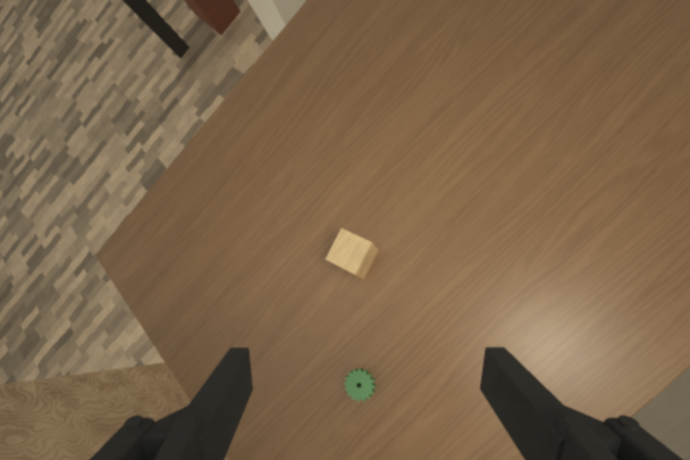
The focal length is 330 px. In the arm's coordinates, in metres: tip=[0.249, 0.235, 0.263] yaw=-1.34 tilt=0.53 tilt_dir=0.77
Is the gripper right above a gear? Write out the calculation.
Gear: pixel (364, 382)
Where the gripper would land: (414, 341)
Error right in the image ≈ -0.053 m
Error up in the image ≈ -0.044 m
Image right, in the arm's axes = (cos(yaw), sin(yaw)) = (cos(-1.34), sin(-1.34)) = (0.229, -0.973)
Image up, in the arm's axes = (-sin(yaw), cos(yaw)) = (0.973, 0.229)
Move = error right × image right + error up × image up = -0.053 × (0.229, -0.973) + (-0.044) × (0.973, 0.229) = (-0.055, 0.041) m
Target = tip + move = (0.249, 0.235) + (-0.055, 0.041) = (0.194, 0.276) m
Distance to move = √((-0.055)² + 0.041²) = 0.069 m
Lined up (within 0.02 m)? 0.069 ≥ 0.02, so no
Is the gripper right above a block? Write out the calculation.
Block: pixel (352, 253)
Where the gripper would land: (414, 341)
Error right in the image ≈ -0.059 m
Error up in the image ≈ 0.093 m
Image right, in the arm's axes = (cos(yaw), sin(yaw)) = (cos(-1.34), sin(-1.34)) = (0.229, -0.973)
Image up, in the arm's axes = (-sin(yaw), cos(yaw)) = (0.973, 0.229)
Move = error right × image right + error up × image up = -0.059 × (0.229, -0.973) + 0.093 × (0.973, 0.229) = (0.077, 0.079) m
Target = tip + move = (0.249, 0.235) + (0.077, 0.079) = (0.326, 0.314) m
Distance to move = √(0.077² + 0.079²) = 0.110 m
Lined up (within 0.02 m)? 0.110 ≥ 0.02, so no
